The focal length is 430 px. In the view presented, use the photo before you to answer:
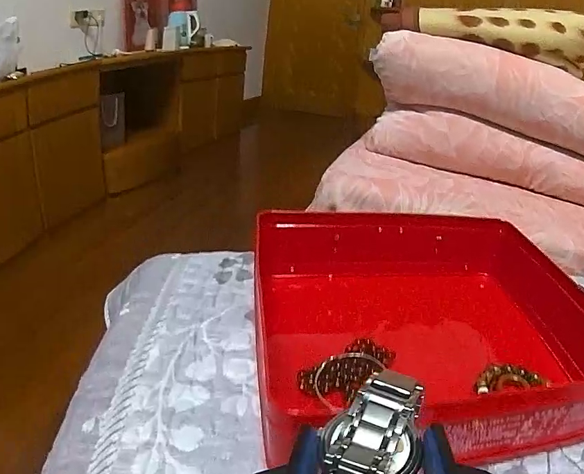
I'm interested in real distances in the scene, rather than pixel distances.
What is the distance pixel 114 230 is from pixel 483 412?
5.343 ft

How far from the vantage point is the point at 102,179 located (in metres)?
1.71

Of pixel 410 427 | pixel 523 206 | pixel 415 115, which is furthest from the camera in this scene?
pixel 415 115

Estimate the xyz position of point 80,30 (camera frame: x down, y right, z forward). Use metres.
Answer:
(-1.110, -1.126, 1.832)

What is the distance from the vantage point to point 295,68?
3806 mm

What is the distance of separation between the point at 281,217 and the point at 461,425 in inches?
9.37

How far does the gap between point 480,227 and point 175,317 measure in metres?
0.30

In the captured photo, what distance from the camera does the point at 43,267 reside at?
1348mm

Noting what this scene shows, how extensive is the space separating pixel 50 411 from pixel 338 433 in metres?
0.99

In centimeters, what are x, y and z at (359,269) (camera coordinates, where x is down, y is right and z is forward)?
(3.1, 6.5, 40.5)

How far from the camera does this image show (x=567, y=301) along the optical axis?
0.970ft

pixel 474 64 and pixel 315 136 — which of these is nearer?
pixel 474 64

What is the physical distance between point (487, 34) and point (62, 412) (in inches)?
50.91

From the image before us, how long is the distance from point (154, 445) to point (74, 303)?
3.693 ft

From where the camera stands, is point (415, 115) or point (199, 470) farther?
point (415, 115)

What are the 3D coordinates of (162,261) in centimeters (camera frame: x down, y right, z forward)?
(2.1, -13.3, 42.4)

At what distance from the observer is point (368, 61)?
3.52 meters

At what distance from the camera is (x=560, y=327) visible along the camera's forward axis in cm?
30.2

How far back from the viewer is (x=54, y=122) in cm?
138.9

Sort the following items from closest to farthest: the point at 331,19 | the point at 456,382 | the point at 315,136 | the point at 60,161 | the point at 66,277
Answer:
the point at 456,382 < the point at 66,277 < the point at 60,161 < the point at 315,136 < the point at 331,19

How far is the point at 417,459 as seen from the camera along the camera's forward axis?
0.11 metres

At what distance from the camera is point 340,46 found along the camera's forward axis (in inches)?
140.53

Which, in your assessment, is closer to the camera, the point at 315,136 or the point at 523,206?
the point at 523,206
